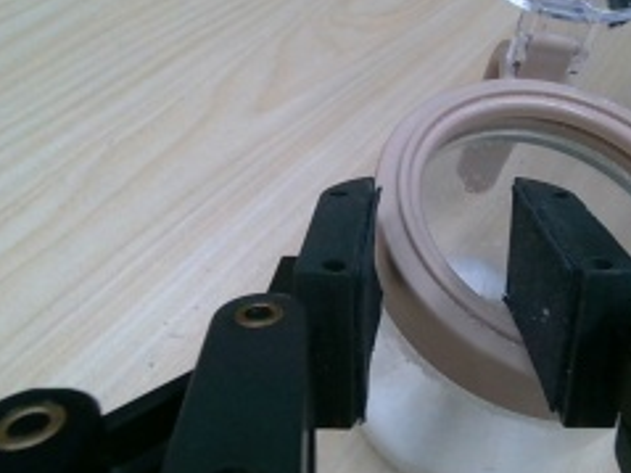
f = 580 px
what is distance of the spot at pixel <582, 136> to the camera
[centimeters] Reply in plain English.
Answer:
I'd say 12.5 cm.
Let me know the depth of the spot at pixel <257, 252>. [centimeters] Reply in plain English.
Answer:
Around 21.4 cm.
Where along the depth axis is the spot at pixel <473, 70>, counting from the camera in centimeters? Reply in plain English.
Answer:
28.0 cm from the camera.
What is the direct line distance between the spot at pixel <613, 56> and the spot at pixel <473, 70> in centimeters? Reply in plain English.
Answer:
My estimate is 8.6 cm.
